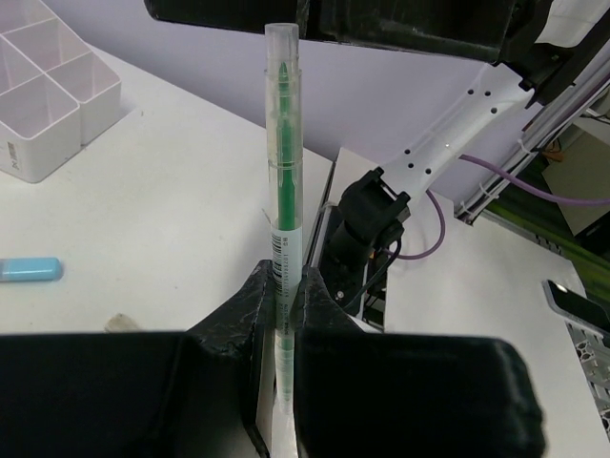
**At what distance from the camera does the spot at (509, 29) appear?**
That's 23.1 centimetres.

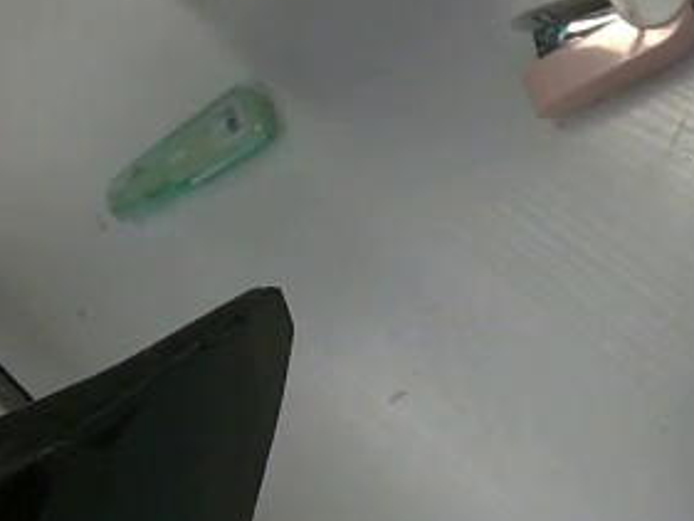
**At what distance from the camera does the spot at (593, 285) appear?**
That's 32.2 centimetres.

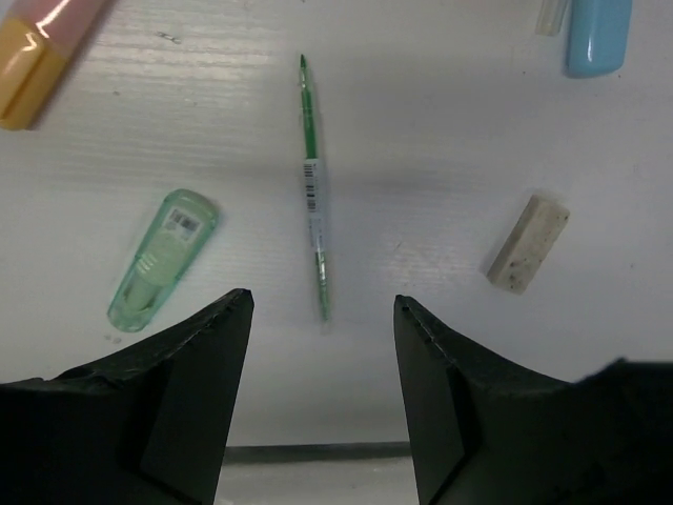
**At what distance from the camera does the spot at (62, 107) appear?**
That's 18.4 centimetres.

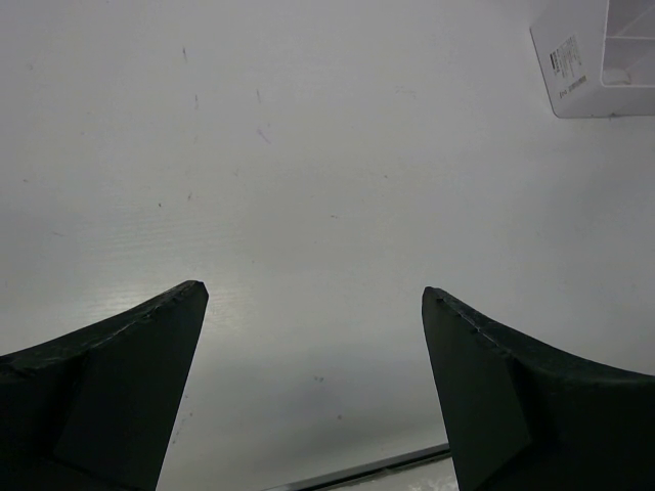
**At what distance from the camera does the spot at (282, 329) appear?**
That's 37.7 centimetres.

